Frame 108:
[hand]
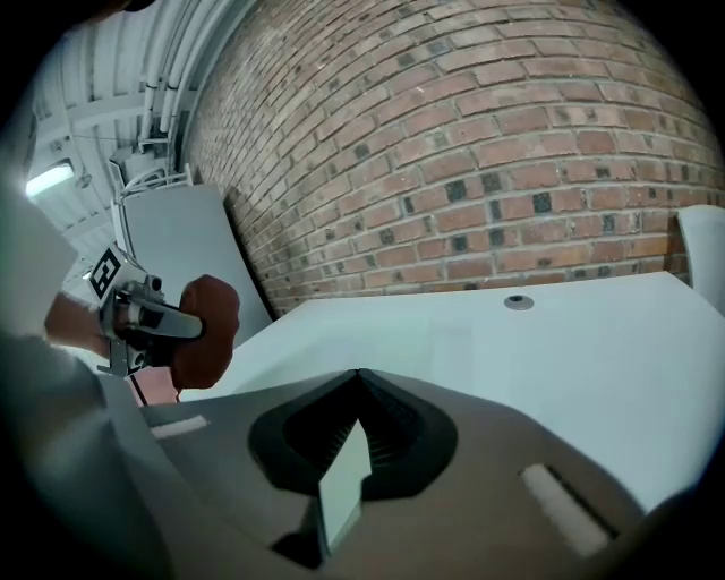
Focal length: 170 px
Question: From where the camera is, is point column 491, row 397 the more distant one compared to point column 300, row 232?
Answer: No.

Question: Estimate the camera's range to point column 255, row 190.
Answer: Point column 255, row 190 has a depth from the camera of 64.3 cm.

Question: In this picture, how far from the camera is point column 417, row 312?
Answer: The distance from the camera to point column 417, row 312 comes out to 37.6 cm.

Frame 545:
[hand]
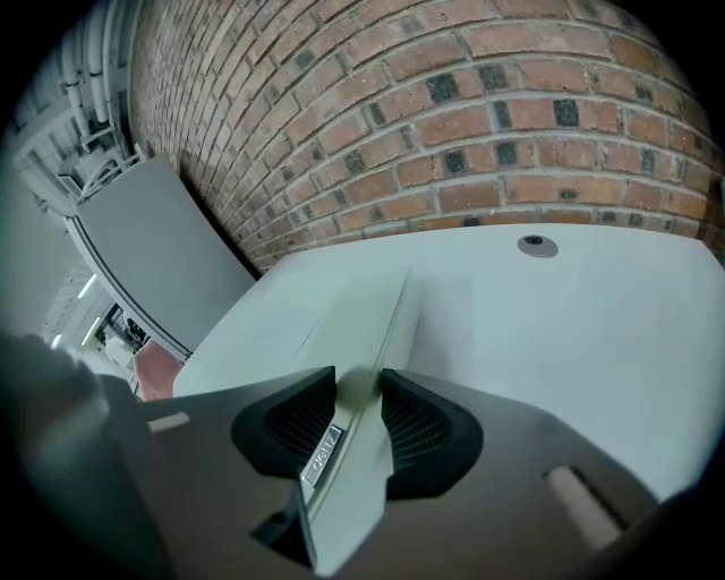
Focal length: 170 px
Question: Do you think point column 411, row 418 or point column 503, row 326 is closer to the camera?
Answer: Of point column 411, row 418 and point column 503, row 326, the lower depth value goes to point column 411, row 418.

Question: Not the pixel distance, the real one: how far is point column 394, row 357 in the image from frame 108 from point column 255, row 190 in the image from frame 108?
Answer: A straight line from point column 394, row 357 in the image from frame 108 to point column 255, row 190 in the image from frame 108 would be 85.5 cm long.

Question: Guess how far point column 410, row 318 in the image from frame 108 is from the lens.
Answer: Looking through the camera, point column 410, row 318 in the image from frame 108 is about 36.2 cm away.

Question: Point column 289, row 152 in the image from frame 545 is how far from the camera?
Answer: Point column 289, row 152 in the image from frame 545 appears at a camera distance of 32.4 cm.

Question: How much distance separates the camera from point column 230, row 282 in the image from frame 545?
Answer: The range from the camera to point column 230, row 282 in the image from frame 545 is 73.6 cm.

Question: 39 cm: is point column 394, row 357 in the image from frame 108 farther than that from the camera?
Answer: No.

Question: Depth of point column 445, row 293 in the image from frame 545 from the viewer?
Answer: The depth of point column 445, row 293 in the image from frame 545 is 19.6 cm.

